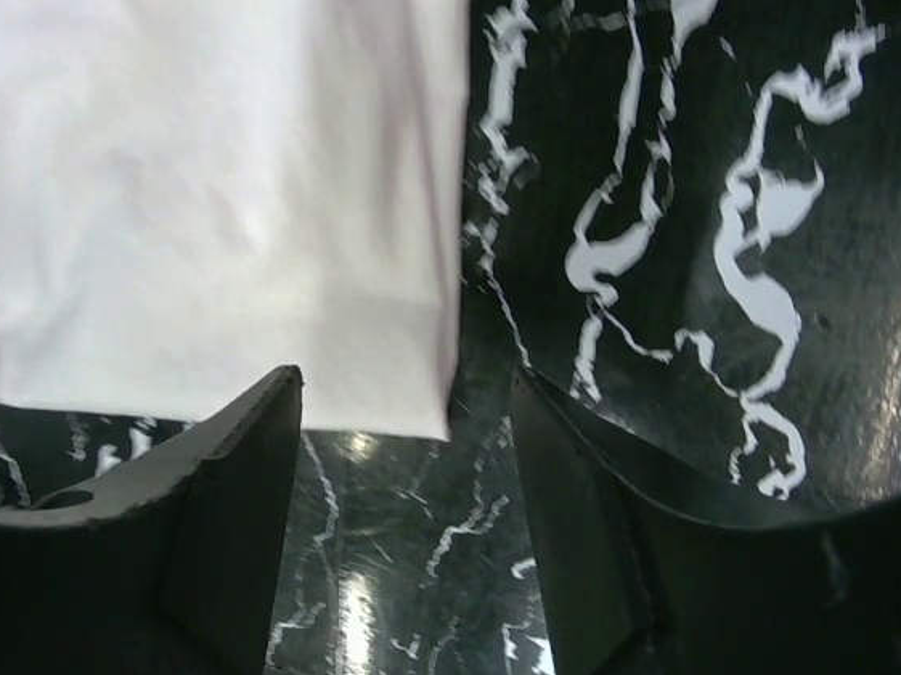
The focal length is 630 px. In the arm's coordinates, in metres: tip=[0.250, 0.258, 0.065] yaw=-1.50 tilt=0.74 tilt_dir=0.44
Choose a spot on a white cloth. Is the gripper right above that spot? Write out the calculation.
White cloth: pixel (175, 124)
Where the gripper would land: (451, 335)
Error right in the picture: about -0.080 m
Error up in the picture: about 0.064 m
Picture right, in the arm's axes = (cos(yaw), sin(yaw)) = (cos(-1.50), sin(-1.50)) = (0.071, -0.997)
Picture up, in the arm's axes = (-sin(yaw), cos(yaw)) = (0.997, 0.071)
Move = error right * picture right + error up * picture up = -0.080 * (0.071, -0.997) + 0.064 * (0.997, 0.071) = (0.058, 0.084) m
New position = tip + move = (0.250, 0.258) + (0.058, 0.084) = (0.308, 0.342) m
Length of the move = sqrt(0.058^2 + 0.084^2) = 0.102 m
Lined up (within 0.02 m)? 0.102 >= 0.02, so no
